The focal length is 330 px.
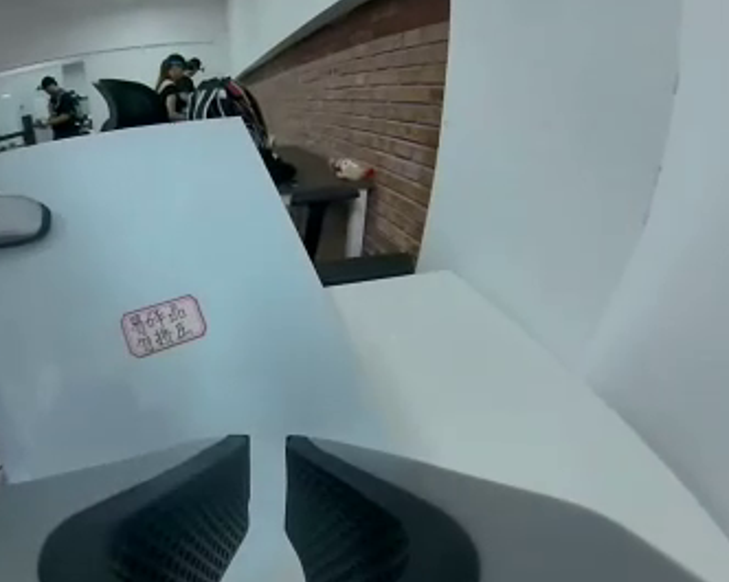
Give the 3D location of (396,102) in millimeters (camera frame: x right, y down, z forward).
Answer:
(131, -634, 1048)

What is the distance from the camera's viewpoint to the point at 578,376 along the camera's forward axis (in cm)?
43.7

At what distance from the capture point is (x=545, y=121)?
16.62 inches

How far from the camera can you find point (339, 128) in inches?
58.13

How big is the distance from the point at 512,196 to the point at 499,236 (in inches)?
2.71

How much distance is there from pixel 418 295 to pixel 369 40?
1086 mm

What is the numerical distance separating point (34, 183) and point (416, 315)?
1.569 ft

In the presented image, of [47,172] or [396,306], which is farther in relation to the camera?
[396,306]

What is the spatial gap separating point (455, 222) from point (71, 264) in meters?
0.61

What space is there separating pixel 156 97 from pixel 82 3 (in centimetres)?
503.0

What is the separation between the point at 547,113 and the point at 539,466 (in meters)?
0.43

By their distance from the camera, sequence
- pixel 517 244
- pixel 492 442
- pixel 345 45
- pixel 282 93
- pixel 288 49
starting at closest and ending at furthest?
pixel 492 442 → pixel 517 244 → pixel 345 45 → pixel 288 49 → pixel 282 93

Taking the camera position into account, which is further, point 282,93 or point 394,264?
point 282,93

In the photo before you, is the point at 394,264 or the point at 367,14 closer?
the point at 394,264

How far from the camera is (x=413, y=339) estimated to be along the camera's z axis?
0.46 m

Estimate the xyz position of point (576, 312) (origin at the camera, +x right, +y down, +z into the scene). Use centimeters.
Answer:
(28.9, 3.1, 43.8)

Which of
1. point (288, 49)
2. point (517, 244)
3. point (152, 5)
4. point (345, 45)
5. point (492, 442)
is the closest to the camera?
point (492, 442)

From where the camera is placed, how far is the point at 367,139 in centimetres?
126.9

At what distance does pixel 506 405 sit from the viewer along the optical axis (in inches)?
15.11

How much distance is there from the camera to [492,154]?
0.52 metres

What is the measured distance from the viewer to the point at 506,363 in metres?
0.44

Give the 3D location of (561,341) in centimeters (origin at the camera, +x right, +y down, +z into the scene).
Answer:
(28.2, 7.2, 46.4)

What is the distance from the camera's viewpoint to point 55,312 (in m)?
0.13
